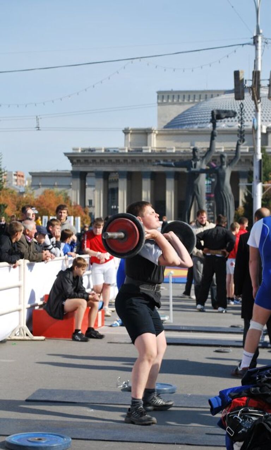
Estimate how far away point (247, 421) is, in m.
4.996
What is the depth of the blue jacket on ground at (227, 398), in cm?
548.4
